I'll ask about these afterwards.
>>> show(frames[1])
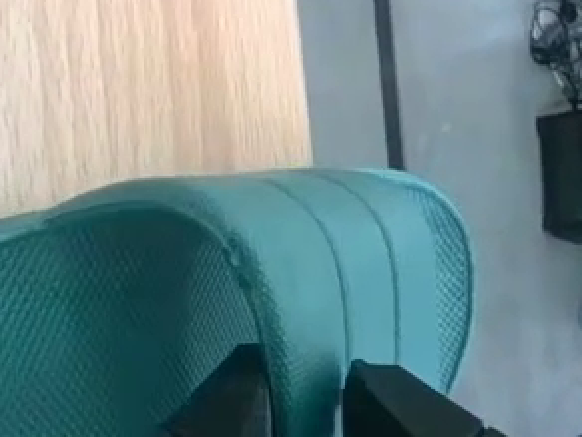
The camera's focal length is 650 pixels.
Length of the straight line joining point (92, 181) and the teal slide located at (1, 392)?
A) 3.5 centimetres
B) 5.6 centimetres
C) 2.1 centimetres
B) 5.6 centimetres
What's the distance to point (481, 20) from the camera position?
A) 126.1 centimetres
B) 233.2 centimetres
B) 233.2 centimetres
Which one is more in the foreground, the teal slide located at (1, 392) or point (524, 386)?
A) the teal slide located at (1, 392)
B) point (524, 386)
A) the teal slide located at (1, 392)
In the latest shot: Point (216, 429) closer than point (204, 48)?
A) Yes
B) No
A) Yes
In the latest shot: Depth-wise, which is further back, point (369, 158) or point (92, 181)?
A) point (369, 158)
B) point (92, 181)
A) point (369, 158)
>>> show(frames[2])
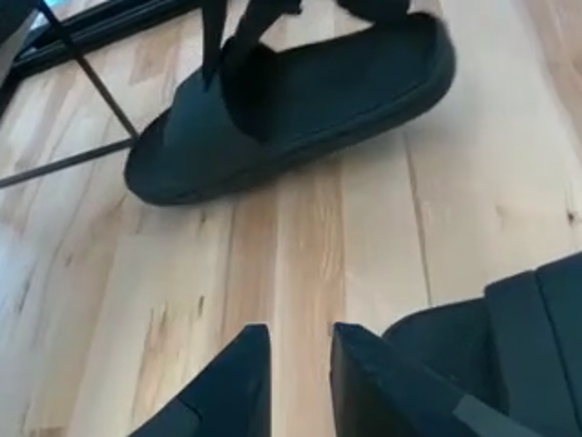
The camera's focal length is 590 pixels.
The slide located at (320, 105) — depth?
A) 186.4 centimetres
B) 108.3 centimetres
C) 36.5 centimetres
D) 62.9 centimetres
C) 36.5 centimetres
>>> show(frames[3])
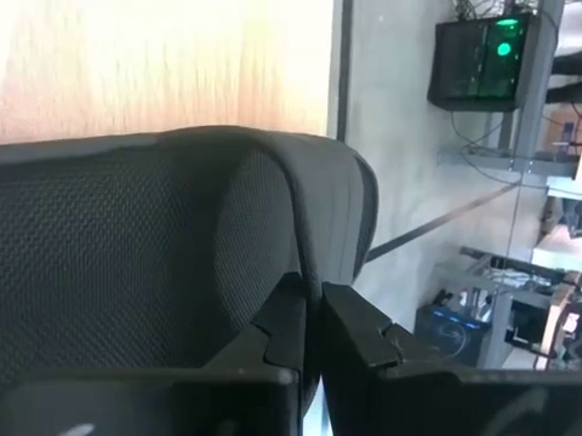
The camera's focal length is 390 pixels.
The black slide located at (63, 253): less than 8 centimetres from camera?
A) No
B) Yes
A) No
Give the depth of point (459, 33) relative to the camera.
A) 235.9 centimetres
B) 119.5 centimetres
A) 235.9 centimetres
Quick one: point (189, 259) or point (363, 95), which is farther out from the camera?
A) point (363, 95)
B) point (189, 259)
A) point (363, 95)
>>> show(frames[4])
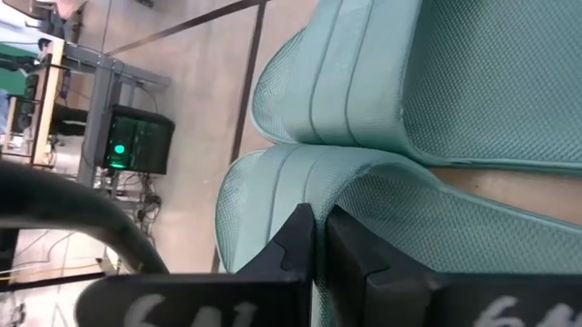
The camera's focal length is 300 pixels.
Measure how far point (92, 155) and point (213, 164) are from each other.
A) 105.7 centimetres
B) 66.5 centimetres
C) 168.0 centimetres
A) 105.7 centimetres
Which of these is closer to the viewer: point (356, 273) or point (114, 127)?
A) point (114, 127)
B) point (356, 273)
B) point (356, 273)
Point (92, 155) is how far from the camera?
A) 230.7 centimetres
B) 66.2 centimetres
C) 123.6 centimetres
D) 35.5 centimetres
A) 230.7 centimetres
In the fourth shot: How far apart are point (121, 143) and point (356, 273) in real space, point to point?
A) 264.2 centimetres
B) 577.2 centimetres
A) 264.2 centimetres
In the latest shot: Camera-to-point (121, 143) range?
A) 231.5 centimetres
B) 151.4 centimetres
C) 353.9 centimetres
A) 231.5 centimetres
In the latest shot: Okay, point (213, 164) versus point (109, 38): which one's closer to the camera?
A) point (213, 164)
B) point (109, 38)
A) point (213, 164)
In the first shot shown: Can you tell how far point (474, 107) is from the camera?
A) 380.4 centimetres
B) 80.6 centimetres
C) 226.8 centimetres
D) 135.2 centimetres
C) 226.8 centimetres
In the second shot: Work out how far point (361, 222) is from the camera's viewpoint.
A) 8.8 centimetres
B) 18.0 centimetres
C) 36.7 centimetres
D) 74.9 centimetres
C) 36.7 centimetres
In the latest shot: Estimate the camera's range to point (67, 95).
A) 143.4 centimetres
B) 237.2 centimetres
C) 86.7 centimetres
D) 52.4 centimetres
B) 237.2 centimetres
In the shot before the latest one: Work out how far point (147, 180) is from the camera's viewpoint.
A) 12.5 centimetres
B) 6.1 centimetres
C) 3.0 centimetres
A) 12.5 centimetres
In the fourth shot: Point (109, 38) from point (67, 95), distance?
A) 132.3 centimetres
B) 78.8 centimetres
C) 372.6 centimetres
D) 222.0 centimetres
D) 222.0 centimetres
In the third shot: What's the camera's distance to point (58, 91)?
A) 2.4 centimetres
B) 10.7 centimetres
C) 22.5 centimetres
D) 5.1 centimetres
B) 10.7 centimetres
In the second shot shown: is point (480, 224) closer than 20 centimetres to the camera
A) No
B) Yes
A) No
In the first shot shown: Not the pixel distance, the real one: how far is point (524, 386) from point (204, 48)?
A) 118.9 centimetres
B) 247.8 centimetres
B) 247.8 centimetres
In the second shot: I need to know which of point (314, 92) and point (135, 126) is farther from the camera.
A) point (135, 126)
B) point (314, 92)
A) point (135, 126)
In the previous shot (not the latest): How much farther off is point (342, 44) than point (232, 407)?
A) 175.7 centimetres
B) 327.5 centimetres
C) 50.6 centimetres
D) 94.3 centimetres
A) 175.7 centimetres
